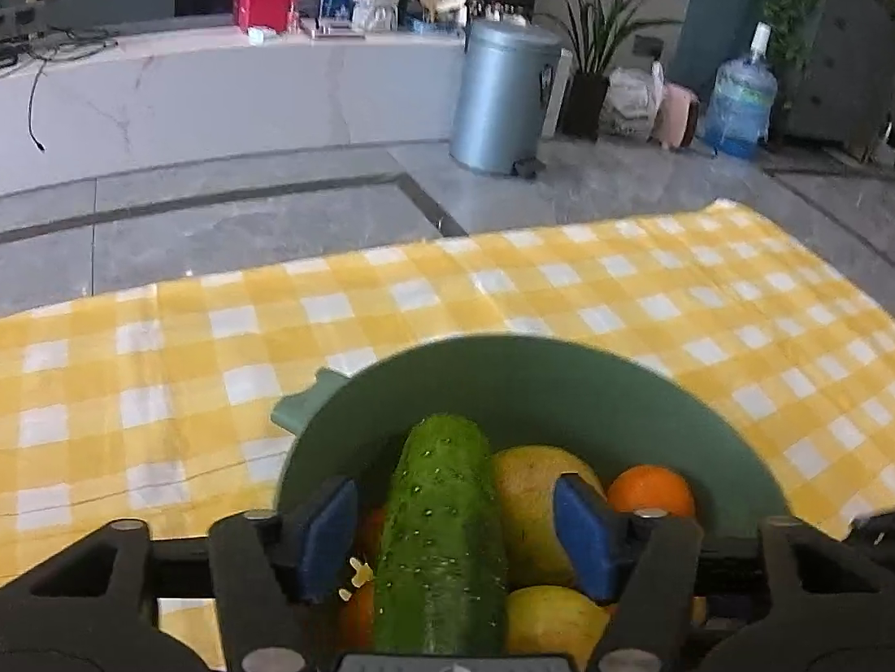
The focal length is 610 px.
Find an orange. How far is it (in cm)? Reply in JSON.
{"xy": [647, 484], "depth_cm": 24.2}
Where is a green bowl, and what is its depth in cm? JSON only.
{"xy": [525, 389], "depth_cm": 27.5}
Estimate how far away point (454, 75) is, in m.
1.61
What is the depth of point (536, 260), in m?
0.48
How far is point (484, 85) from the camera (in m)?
1.49
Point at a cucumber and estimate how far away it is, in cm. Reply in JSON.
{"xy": [440, 583], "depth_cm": 15.0}
